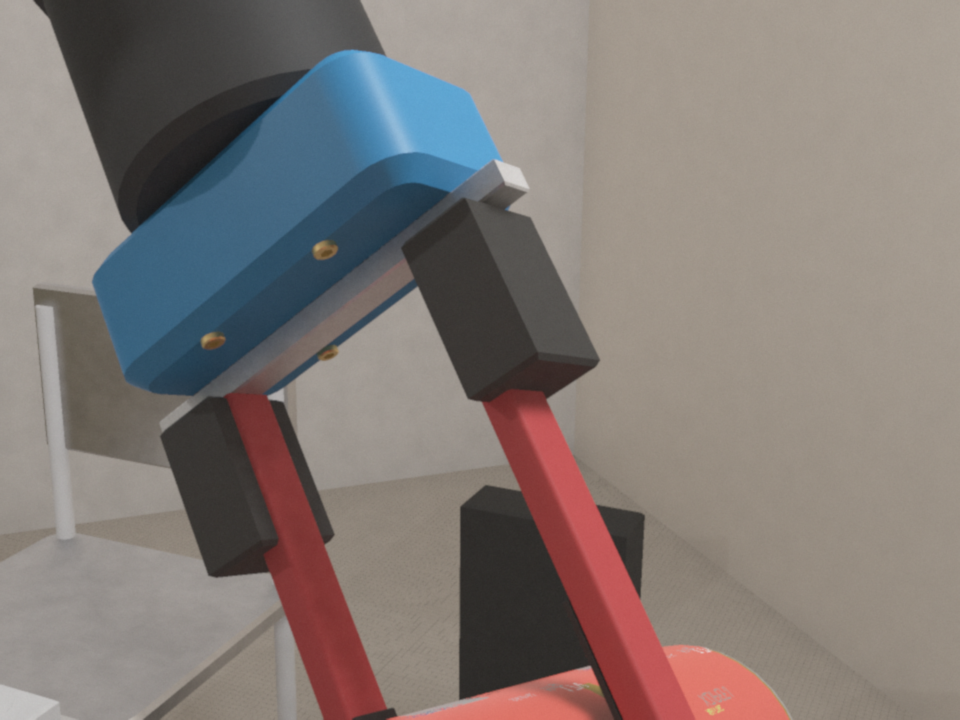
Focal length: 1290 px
Not the pixel distance, the real one: how far is pixel (611, 711) from pixel (475, 77)?
A. 3.0 m B. 4.9 m
=> A. 3.0 m
Less than 7.2 m from the camera: is that where pixel (162, 480) is?
A. Yes B. No
=> A. Yes
From this vantage point, how far off is pixel (475, 77)?
A. 3.2 m B. 5.9 m
=> A. 3.2 m
Hey, which is nearer the camera, pixel (401, 474) or pixel (611, 711)?
A. pixel (401, 474) B. pixel (611, 711)
=> B. pixel (611, 711)
How far from the camera would you say pixel (875, 63) is?
A. 1.2 m B. 2.3 m
=> B. 2.3 m
Please estimate how far pixel (401, 474) lies from pixel (564, 377).
A. 0.9 m B. 3.2 m C. 2.1 m D. 1.4 m
=> B. 3.2 m
I need to know if pixel (564, 377) is closer than 0.4 m to the camera.
A. Yes B. No
=> A. Yes
